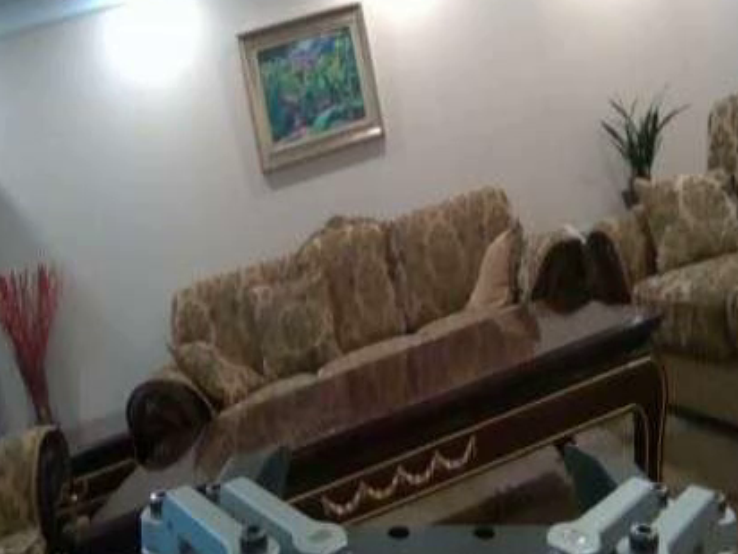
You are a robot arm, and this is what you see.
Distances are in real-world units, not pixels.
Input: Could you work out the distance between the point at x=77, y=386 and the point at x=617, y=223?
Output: 10.2 ft
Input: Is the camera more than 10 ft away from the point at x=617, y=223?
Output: no
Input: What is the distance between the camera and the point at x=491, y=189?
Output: 11.6 ft
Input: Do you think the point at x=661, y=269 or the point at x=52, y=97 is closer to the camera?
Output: the point at x=661, y=269
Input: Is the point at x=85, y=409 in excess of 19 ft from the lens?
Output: no
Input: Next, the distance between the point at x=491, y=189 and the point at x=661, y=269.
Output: 4.2 ft
